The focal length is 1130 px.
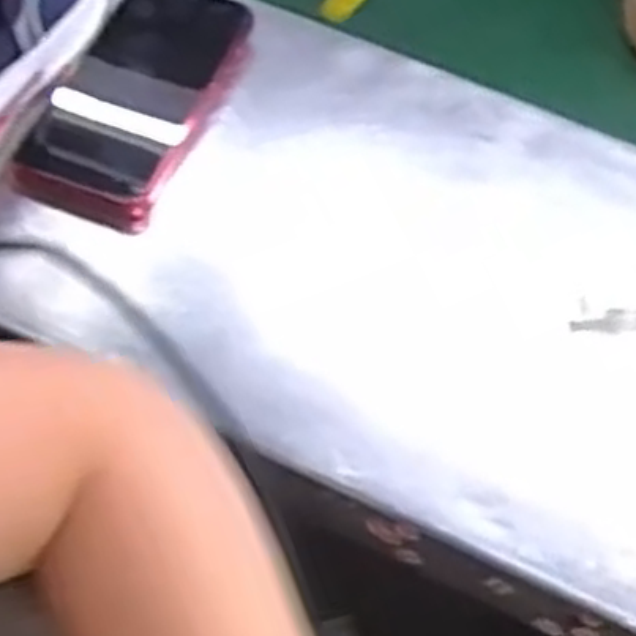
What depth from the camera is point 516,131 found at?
0.62 m

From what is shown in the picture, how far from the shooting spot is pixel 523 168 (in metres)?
0.63

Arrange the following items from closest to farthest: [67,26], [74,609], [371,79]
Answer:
[74,609]
[67,26]
[371,79]

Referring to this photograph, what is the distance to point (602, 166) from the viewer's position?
0.62m

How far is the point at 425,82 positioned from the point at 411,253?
104mm

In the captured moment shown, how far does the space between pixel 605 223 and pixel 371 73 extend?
156 mm

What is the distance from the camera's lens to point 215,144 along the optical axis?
0.63 m

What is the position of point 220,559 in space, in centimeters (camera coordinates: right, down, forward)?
(-3.2, 7.9, 37.7)

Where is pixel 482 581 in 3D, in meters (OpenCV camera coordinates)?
(0.071, 0.113, 0.501)

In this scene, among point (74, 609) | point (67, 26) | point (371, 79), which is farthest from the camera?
point (371, 79)

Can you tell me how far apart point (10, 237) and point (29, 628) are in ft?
2.22

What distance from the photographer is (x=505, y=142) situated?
624 mm

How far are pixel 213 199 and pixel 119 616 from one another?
1.117 feet

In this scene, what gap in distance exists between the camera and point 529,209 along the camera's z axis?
2.110ft

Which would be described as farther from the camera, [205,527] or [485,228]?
[485,228]

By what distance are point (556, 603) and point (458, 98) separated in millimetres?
287

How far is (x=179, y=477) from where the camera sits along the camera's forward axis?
369 millimetres

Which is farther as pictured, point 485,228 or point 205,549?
point 485,228

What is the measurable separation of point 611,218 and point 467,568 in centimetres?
23.3

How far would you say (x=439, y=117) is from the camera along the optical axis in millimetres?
631

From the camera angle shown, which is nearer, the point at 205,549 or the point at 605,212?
the point at 205,549

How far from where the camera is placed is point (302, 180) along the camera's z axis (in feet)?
2.15

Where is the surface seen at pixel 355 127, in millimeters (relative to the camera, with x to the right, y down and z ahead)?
(21, -105, 620)
